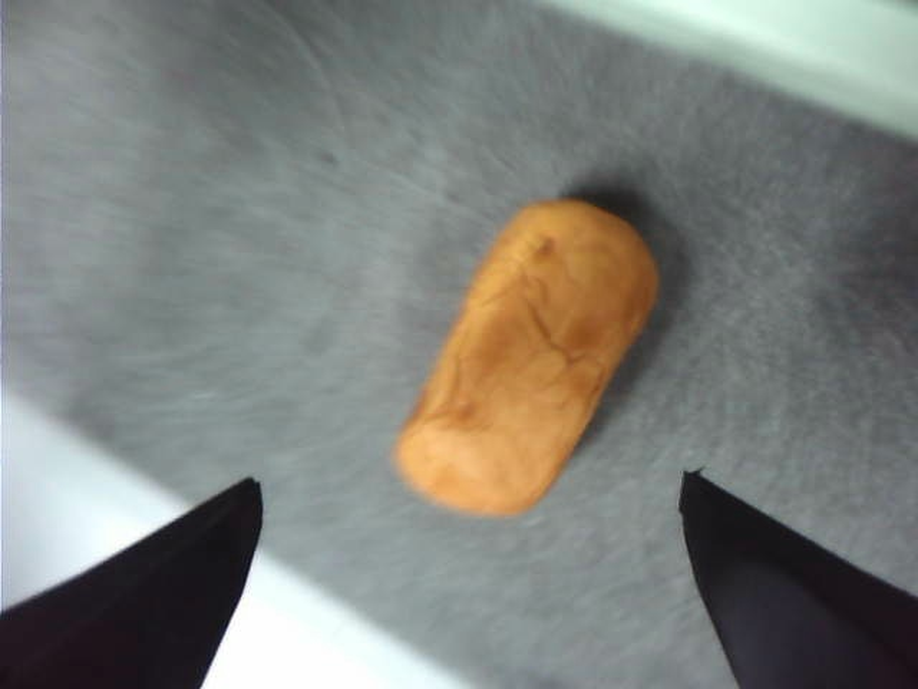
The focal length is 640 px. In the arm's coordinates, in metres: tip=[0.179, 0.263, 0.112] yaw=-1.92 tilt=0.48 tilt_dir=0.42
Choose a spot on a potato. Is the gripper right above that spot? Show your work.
Potato: pixel (530, 359)
Spot straight below the gripper: (532, 453)
Error right in the picture ~ 0.000 m
Error up in the picture ~ 0.024 m
Picture right, in the arm's axes = (cos(yaw), sin(yaw)) = (cos(-1.92), sin(-1.92)) = (-0.342, -0.940)
Picture up, in the arm's axes = (-sin(yaw), cos(yaw)) = (0.940, -0.342)
Move = error right * picture right + error up * picture up = 0.000 * (-0.342, -0.940) + 0.024 * (0.940, -0.342) = (0.023, -0.008) m
New position = tip + move = (0.179, 0.263) + (0.023, -0.008) = (0.202, 0.255) m
Length of the move = sqrt(0.023**2 + (-0.008)**2) = 0.024 m
Lined up (within 0.02 m)? 0.024 >= 0.02, so no
